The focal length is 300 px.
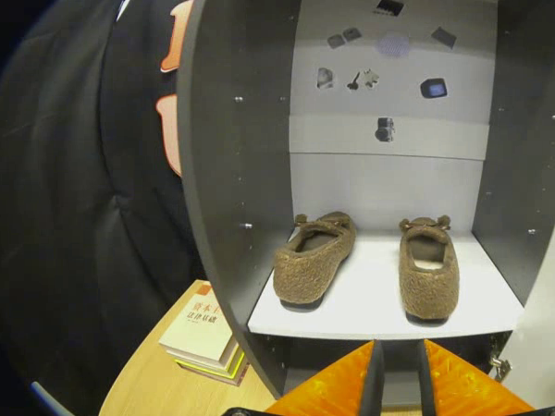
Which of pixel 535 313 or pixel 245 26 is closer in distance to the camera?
pixel 535 313

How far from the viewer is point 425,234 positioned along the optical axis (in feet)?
1.205

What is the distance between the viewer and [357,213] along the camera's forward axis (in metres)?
0.544

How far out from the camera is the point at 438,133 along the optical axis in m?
0.443

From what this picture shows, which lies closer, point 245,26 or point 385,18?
point 245,26

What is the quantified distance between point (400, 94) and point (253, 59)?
26.0cm

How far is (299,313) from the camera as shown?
0.338 metres

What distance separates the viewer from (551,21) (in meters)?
0.163

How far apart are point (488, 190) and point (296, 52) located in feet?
1.414

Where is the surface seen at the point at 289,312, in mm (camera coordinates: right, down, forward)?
(6, 140, 342)

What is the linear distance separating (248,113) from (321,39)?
241mm

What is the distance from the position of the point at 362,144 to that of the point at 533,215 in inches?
12.22

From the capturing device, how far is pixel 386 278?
382 millimetres

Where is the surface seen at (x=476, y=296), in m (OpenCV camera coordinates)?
(0.238, 0.130, 0.300)

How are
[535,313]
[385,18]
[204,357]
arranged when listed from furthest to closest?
[204,357] > [385,18] > [535,313]

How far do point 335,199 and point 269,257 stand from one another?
0.187 metres

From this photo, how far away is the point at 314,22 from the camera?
44.0cm

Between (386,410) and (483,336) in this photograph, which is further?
(386,410)

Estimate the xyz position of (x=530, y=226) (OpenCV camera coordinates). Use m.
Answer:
(0.283, 0.024, 0.256)

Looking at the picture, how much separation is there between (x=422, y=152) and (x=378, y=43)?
0.771 ft

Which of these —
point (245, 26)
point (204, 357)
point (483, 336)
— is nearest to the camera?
point (245, 26)

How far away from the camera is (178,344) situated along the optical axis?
55.2cm

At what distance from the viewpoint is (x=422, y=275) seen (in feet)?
0.911
